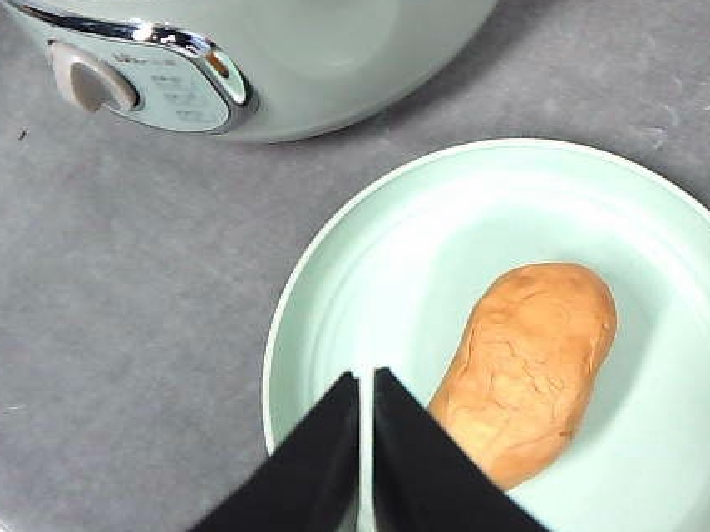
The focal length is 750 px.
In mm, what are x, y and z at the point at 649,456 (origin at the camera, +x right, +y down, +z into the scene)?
(112, 72, 293)

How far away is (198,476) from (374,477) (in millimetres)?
246

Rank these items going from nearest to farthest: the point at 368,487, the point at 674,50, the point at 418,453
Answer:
the point at 418,453 < the point at 368,487 < the point at 674,50

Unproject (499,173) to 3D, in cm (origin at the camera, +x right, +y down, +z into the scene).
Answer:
(6.3, -4.0, 32.5)

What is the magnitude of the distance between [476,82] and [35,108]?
0.802ft

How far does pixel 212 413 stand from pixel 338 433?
25.1 centimetres

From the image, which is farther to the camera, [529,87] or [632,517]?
[529,87]

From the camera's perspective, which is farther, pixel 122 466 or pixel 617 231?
pixel 122 466

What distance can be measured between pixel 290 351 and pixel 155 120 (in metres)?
0.116

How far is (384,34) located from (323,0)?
36 millimetres

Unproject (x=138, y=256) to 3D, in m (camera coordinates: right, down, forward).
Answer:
(-0.107, -0.005, 0.376)

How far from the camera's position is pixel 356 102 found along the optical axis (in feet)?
1.064

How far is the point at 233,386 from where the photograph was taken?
0.345 metres

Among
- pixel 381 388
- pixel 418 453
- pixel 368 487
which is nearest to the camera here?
pixel 418 453

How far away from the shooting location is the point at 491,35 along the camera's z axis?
14.39 inches

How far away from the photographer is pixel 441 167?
326 mm

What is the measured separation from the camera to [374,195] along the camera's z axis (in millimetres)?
327

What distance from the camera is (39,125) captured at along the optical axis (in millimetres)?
415

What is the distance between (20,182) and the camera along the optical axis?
0.406m

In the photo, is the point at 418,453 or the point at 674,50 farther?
the point at 674,50

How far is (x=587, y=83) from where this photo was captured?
34.6 centimetres

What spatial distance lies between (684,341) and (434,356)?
10.0 cm

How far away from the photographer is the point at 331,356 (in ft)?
1.085
